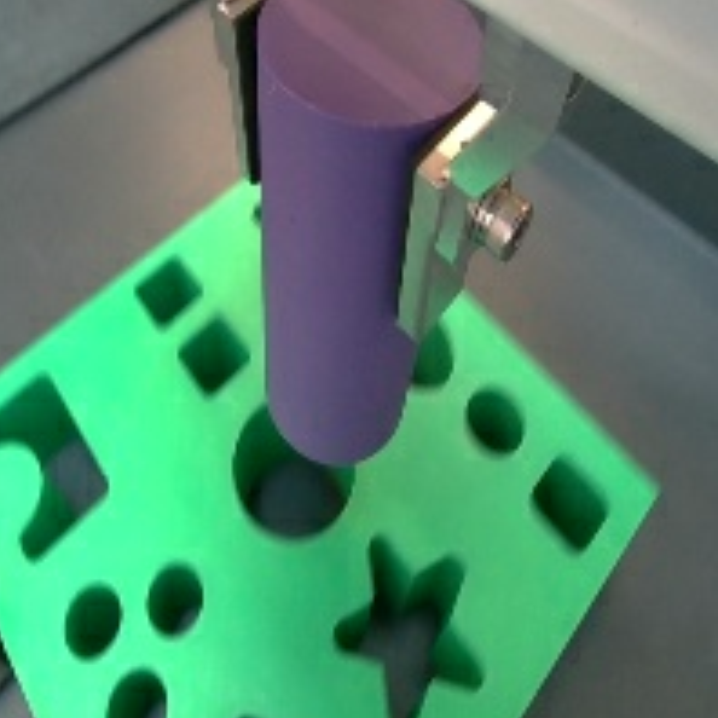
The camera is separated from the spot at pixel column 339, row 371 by 0.15 m.
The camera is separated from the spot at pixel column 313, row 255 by 0.13 m.
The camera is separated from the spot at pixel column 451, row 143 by 0.11 m.
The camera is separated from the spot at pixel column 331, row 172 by 0.12 m.
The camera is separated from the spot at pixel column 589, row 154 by 0.41 m.
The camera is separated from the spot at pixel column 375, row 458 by 0.25 m.
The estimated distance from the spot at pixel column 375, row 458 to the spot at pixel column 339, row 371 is 0.10 m.
